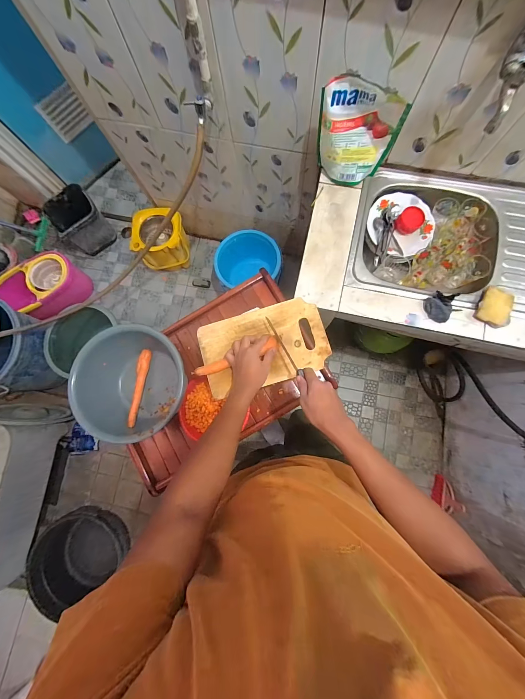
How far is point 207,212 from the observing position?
1.32m

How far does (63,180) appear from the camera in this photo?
150.5 centimetres

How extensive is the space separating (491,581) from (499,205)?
0.93 m

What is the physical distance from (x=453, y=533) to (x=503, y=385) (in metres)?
0.90

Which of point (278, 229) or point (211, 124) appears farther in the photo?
point (278, 229)

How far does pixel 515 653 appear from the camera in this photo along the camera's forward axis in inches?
6.88

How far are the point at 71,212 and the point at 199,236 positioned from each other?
72.3cm

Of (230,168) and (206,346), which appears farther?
(230,168)

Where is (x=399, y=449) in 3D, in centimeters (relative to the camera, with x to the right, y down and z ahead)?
(67.8, 49.4, 130.1)

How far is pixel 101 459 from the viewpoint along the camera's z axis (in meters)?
1.38

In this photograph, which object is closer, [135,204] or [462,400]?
[462,400]

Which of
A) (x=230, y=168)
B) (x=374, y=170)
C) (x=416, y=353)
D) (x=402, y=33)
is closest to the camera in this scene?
(x=402, y=33)

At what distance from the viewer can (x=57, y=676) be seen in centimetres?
18.4

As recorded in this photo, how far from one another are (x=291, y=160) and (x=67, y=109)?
4.115ft

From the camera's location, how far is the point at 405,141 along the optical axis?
722mm

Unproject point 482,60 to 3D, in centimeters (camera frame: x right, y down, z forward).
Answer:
(44.5, -58.5, 53.2)

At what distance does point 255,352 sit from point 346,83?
635 mm

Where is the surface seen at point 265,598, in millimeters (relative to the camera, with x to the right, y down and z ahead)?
(2, 194, 205)

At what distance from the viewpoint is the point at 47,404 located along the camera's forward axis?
1279mm

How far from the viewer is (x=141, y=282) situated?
5.049 ft

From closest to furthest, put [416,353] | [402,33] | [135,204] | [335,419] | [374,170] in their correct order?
[335,419] < [402,33] < [374,170] < [416,353] < [135,204]

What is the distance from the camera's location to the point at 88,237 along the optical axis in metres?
1.38

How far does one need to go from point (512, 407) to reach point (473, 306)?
18.72 inches
